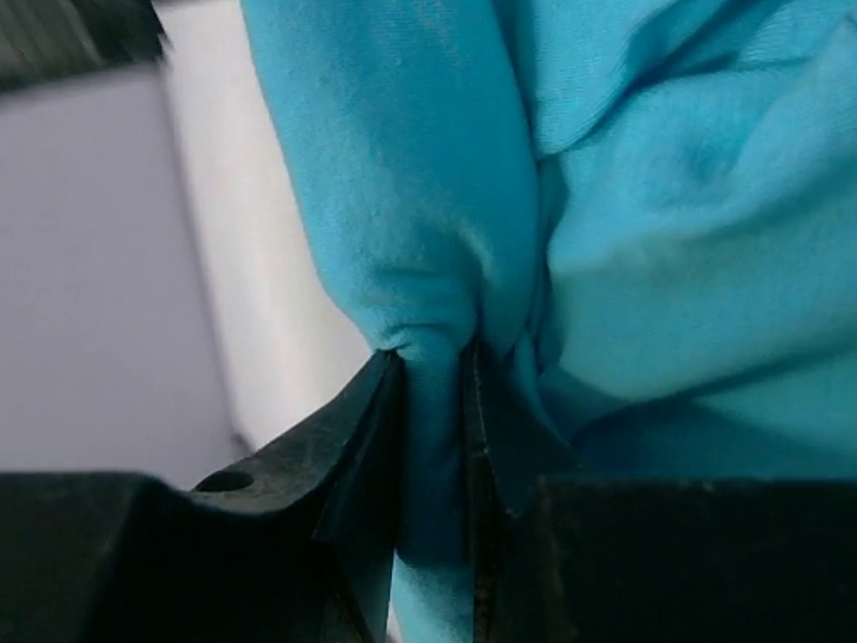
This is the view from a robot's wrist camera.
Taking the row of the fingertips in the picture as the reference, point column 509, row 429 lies below it.
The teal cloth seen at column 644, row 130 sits 3 inches from the gripper's fingertips.
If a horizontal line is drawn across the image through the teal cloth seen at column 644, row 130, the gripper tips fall below it.
